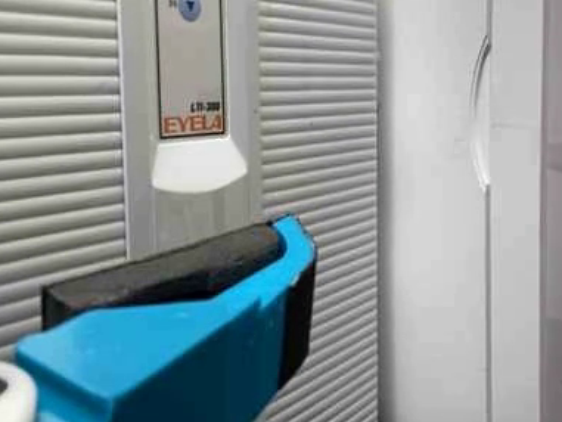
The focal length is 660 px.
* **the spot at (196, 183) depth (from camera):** 26.9 cm
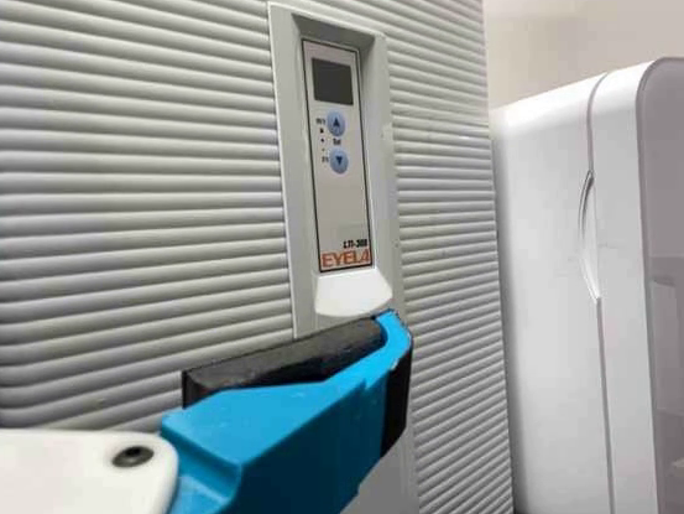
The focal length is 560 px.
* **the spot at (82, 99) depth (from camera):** 18.9 cm
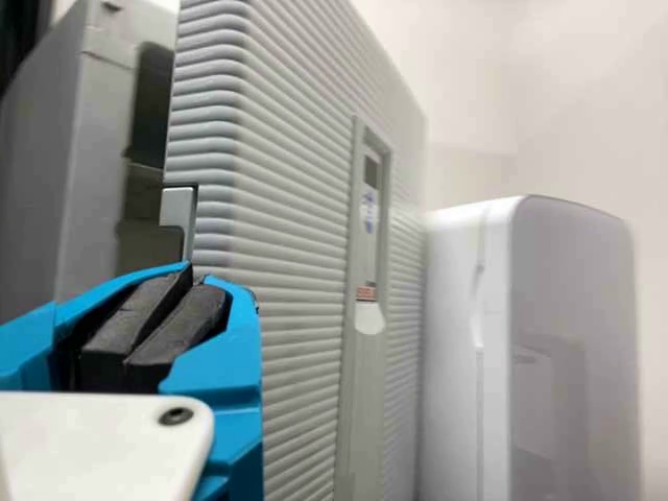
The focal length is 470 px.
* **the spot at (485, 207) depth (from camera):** 40.1 cm
